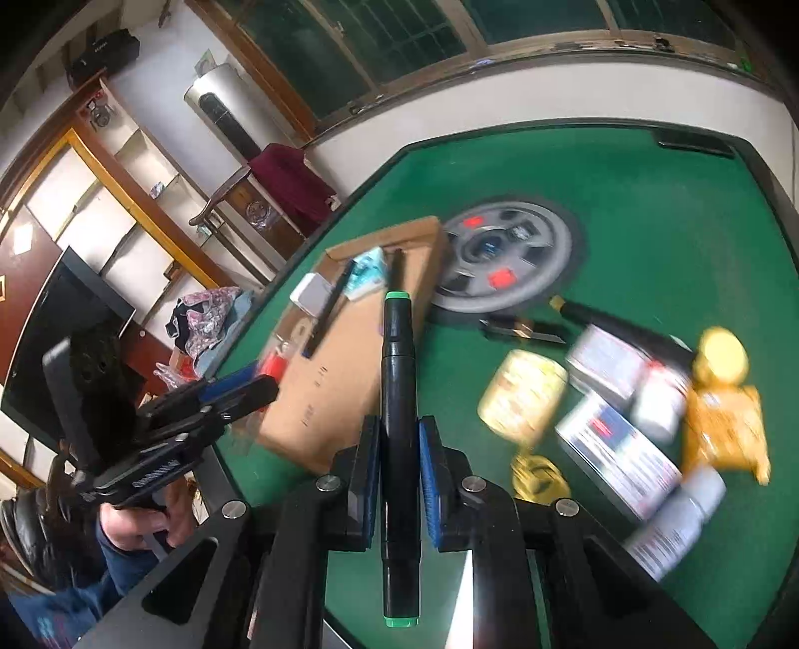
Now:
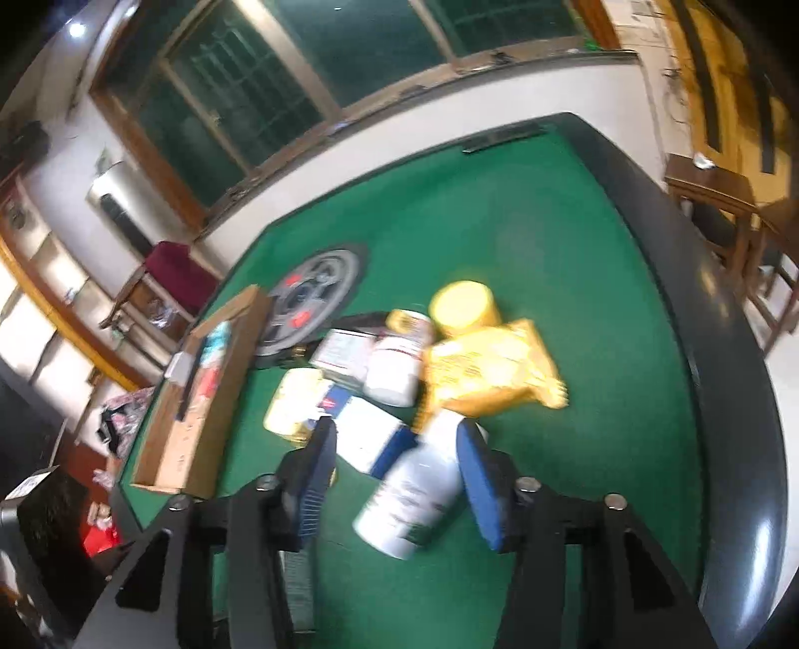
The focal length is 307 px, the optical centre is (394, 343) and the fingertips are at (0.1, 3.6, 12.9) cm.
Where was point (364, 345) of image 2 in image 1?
[637, 364]
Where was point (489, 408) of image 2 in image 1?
[726, 469]
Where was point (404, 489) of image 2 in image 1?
[673, 541]
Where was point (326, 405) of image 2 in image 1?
[600, 429]
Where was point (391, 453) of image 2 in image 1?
[662, 499]
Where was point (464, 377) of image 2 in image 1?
[724, 437]
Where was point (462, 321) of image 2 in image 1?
[726, 376]
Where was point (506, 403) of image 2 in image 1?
[736, 468]
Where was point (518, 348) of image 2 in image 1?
[755, 421]
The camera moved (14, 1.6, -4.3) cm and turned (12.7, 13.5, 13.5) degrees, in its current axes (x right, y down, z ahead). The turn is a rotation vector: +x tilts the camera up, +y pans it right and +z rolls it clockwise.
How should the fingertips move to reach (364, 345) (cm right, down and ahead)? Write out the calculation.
In image 1: (637, 364)
Lens distortion: too large to triangulate
Depth by eye ≈ 21.8 cm
Right of the camera = (x - centre x) · depth / focal length = (364 - 394) · 21.8 / 307 = -2.1 cm
Down from the camera = (y - centre y) · depth / focal length = (345 - 343) · 21.8 / 307 = 0.1 cm
From the fingertips = (right, down, depth) - fingertips = (-2.1, 0.1, 21.8) - (0.1, 3.6, 12.9) = (-2.2, -3.5, 8.9) cm
Between the fingers? no
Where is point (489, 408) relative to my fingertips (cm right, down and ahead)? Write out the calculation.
In image 1: (726, 469)
Lens distortion: too large to triangulate
Depth by eye ≈ 16.5 cm
Right of the camera ≈ 5.4 cm
Down from the camera ≈ 3.7 cm
From the fingertips = (right, down, depth) - fingertips = (5.4, 3.7, 16.5) - (0.1, 3.6, 12.9) = (5.3, 0.1, 3.6) cm
Between the fingers? no
